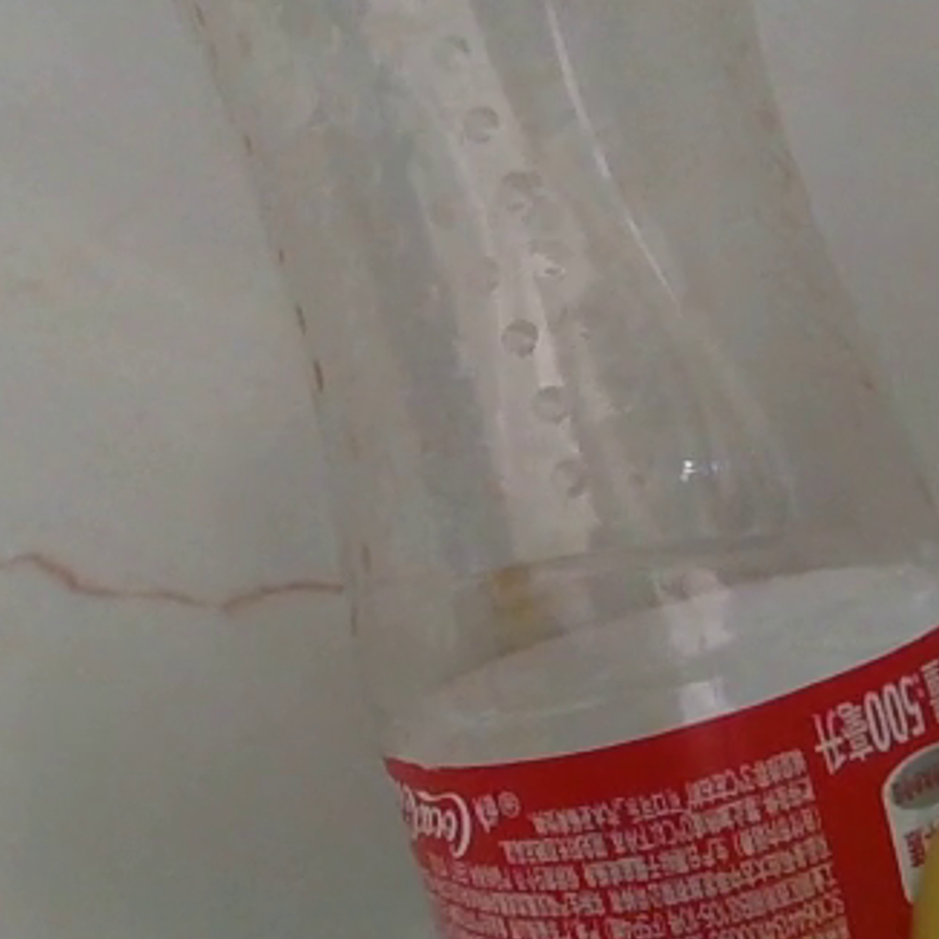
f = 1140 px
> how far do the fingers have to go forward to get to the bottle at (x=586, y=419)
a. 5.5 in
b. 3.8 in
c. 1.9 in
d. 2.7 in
d
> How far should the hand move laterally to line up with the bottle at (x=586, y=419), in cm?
right: 1.8 cm
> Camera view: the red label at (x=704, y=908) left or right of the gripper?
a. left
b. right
b
